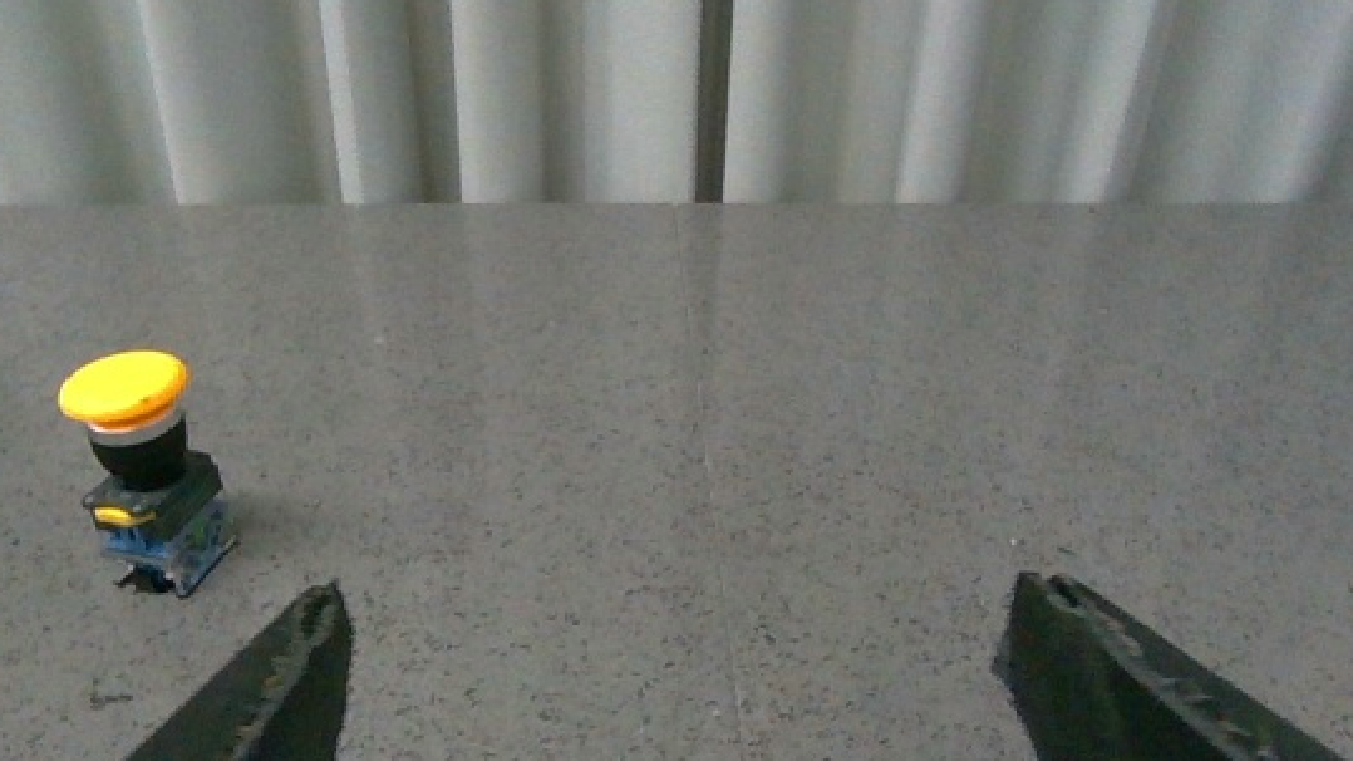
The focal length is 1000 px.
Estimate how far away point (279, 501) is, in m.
0.39
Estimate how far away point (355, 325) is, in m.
0.52
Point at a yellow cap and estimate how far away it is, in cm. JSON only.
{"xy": [131, 388], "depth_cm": 31.0}
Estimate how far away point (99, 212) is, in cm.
66.6
